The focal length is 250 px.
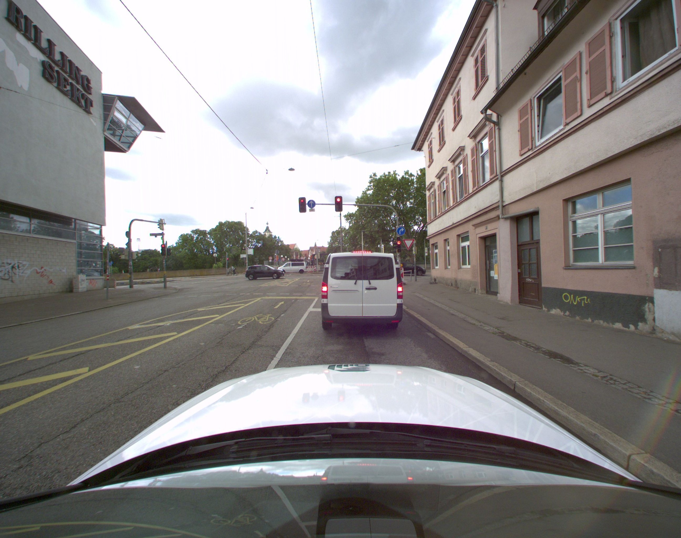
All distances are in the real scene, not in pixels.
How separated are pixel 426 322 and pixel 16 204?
1929cm

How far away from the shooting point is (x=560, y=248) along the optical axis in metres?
6.96

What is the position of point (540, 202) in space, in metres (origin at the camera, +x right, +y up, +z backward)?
(5.80, 1.91, -7.58)

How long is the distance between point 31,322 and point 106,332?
16.2 ft

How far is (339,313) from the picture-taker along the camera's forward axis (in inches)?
219

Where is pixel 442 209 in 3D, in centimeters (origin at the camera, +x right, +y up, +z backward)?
(617, 365, -1616)

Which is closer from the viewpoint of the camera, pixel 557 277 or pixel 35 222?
pixel 557 277

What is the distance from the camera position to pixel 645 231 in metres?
4.97

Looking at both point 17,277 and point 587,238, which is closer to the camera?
point 587,238

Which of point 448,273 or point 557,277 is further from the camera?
point 448,273

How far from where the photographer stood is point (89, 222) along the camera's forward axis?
55.1 feet

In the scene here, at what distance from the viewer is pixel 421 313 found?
25.0 feet

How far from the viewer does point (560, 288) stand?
699 centimetres

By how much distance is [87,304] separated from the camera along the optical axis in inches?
464

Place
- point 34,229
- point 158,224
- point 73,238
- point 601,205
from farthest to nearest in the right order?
point 158,224, point 73,238, point 34,229, point 601,205

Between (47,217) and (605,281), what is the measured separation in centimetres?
2531

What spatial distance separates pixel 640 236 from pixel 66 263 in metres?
26.0

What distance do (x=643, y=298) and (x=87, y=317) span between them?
15.2m

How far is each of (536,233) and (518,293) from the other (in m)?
2.15

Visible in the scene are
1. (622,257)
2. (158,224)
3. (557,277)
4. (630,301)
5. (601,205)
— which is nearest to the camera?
(630,301)

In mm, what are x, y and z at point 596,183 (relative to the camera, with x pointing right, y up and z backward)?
(5824, 1917, -5918)

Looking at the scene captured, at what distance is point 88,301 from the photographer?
41.8 ft

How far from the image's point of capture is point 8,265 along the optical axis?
12779mm
